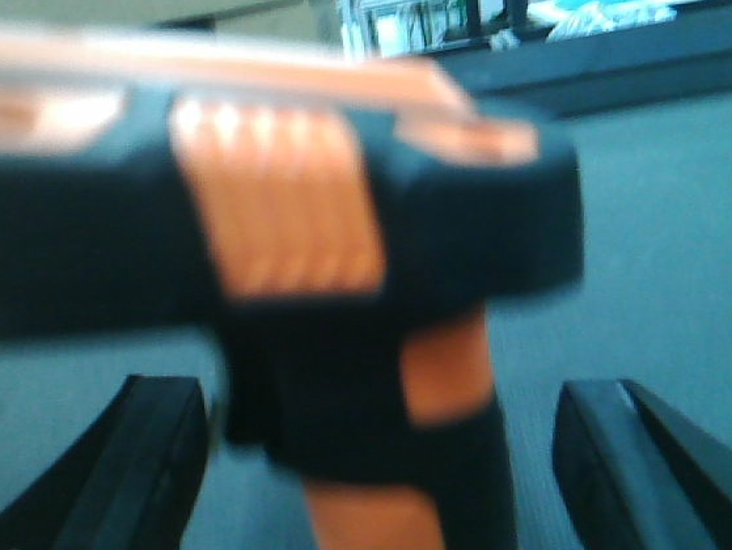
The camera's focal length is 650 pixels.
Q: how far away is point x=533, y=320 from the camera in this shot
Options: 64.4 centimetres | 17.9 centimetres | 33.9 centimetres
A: 33.9 centimetres
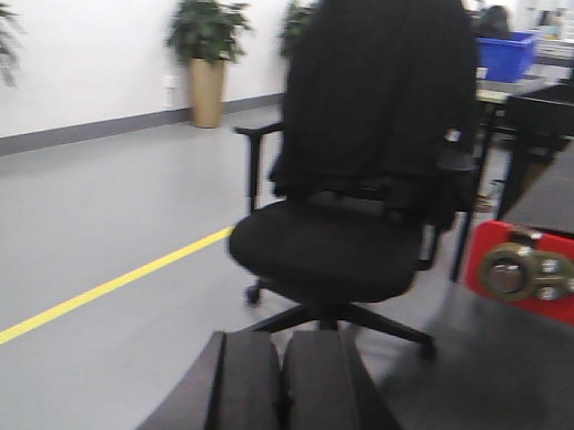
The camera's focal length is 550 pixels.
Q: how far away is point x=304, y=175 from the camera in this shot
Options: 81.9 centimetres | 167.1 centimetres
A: 167.1 centimetres
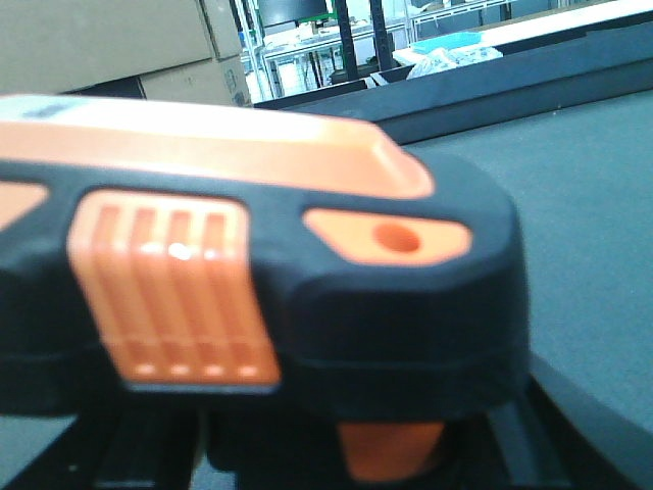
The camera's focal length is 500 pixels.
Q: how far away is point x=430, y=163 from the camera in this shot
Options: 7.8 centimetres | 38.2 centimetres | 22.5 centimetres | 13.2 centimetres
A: 7.8 centimetres
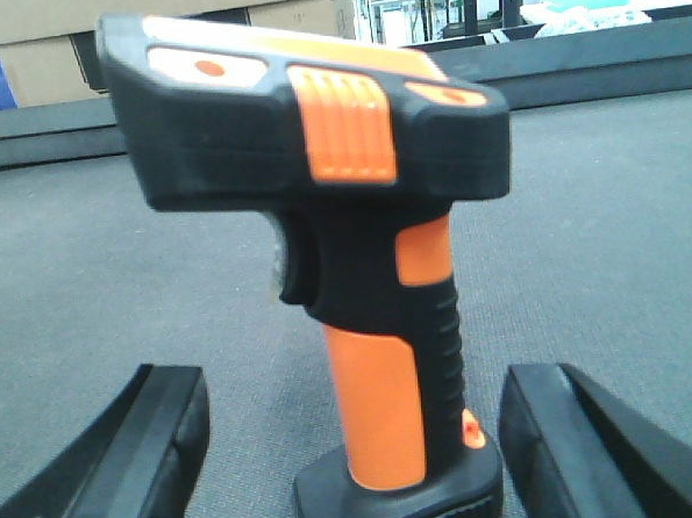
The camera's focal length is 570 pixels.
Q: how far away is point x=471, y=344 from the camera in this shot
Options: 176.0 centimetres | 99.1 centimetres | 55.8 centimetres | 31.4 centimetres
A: 31.4 centimetres
